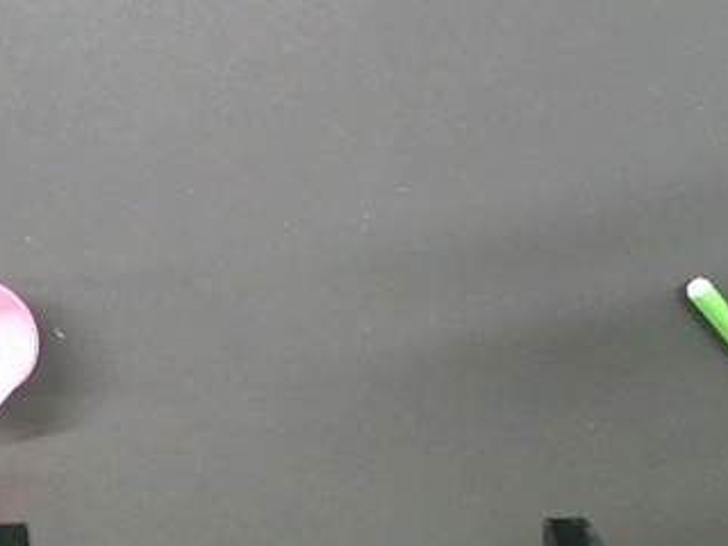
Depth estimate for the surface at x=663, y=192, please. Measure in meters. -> It's 0.548 m away.
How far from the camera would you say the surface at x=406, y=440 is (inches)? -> The camera is 23.0 in from the surface at x=406, y=440.
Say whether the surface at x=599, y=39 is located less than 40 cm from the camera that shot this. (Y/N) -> N
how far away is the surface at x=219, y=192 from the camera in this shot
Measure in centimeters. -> The surface at x=219, y=192 sits about 53.8 cm away.
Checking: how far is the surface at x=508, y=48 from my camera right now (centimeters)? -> 52.2 cm.
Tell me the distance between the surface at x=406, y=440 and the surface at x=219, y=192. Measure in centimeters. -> It's about 20.3 cm.
